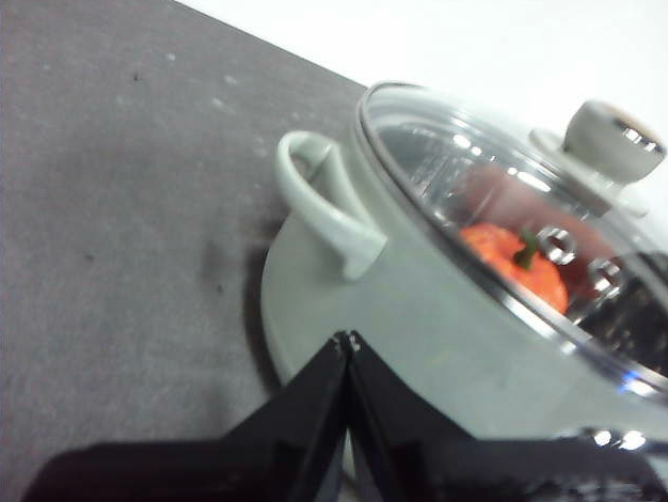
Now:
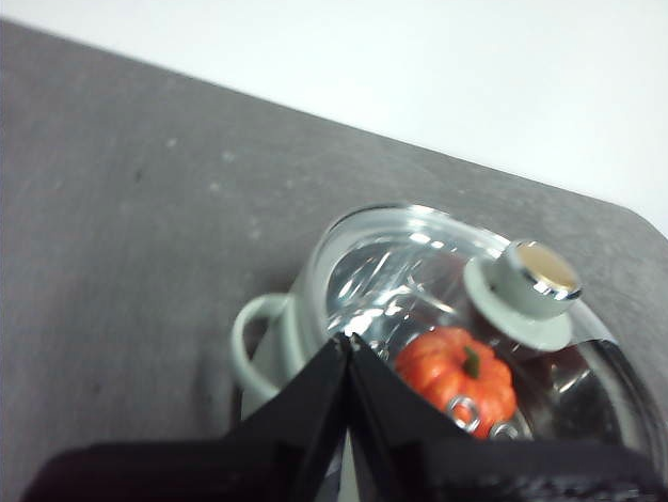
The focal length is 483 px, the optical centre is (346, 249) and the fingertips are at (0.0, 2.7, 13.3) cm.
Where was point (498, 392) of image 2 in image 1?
[551, 286]
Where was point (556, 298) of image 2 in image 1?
[646, 149]
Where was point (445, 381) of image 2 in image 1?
[499, 265]
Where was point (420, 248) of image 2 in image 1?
[462, 152]
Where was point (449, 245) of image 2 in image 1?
[488, 153]
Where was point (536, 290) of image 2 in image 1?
[627, 138]
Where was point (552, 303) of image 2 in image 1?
[640, 156]
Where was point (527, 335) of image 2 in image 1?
[609, 194]
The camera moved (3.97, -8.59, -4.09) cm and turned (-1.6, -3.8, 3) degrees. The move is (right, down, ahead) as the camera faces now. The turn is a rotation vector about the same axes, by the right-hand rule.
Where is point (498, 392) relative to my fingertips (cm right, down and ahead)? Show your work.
In image 1: (551, 286)
Lens distortion: small
Without the rotation = (551, 286) rotated by (1.6, 3.8, -3) degrees = (591, 261)
Parallax in y = 261 - 392 = -131 px
Pixels from centre = 261 - 249 = 12 px
Depth = (focal length * move down - pixels from centre * move ahead) / parallax = (483 * (-8.59) - 12 * (-4.09)) / (-131) = (-4148.97 - (-49.08)) / (-131) = -4099.89 / (-131) = 31.3 cm
Right of the camera = (x - centre x) * depth / focal length = (498 - 346) * 31.3 / 483 = 9.9 cm
Down from the camera = (y - centre y) * depth / focal length = (392 - 249) * 31.3 / 483 = 9.3 cm
Offset = (right, down, depth) - fingertips = (9.9, 9.3, 31.3) - (0.0, 2.7, 13.3) = (9.9, 6.6, 18.0) cm
If I closed now, would that point be between the fingertips? no
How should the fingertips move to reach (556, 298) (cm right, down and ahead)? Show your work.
In image 1: (646, 149)
Lens distortion: small
Without the rotation = (646, 149) rotated by (1.6, 3.8, -3) degrees = (688, 113)
Parallax in y = 113 - 298 = -185 px
Pixels from centre = 113 - 249 = -136 px
Depth = (focal length * move down - pixels from centre * move ahead) / parallax = (483 * (-8.59) - (-136) * (-4.09)) / (-185) = (-4148.97 - 556.24) / (-185) = -4705.21 / (-185) = 25.4 cm
Right of the camera = (x - centre x) * depth / focal length = (556 - 346) * 25.4 / 483 = 11.0 cm
Down from the camera = (y - centre y) * depth / focal length = (298 - 249) * 25.4 / 483 = 2.6 cm
Offset = (right, down, depth) - fingertips = (11.0, 2.6, 25.4) - (0.0, 2.7, 13.3) = (11.0, -0.1, 12.1) cm
If I closed now, would that point be between the fingertips? no
